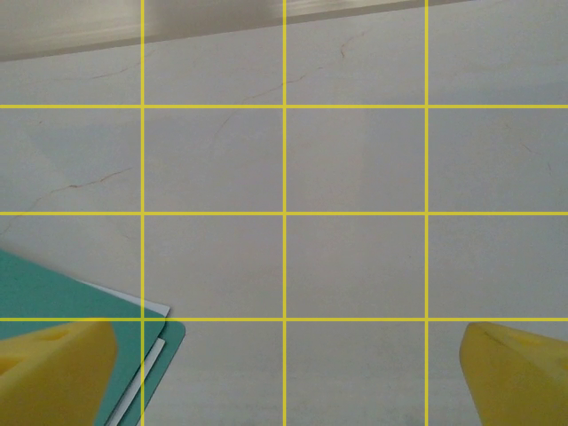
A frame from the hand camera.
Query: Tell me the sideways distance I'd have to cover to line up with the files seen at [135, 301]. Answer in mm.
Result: left: 83
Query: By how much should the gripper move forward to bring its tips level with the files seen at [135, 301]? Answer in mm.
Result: 79
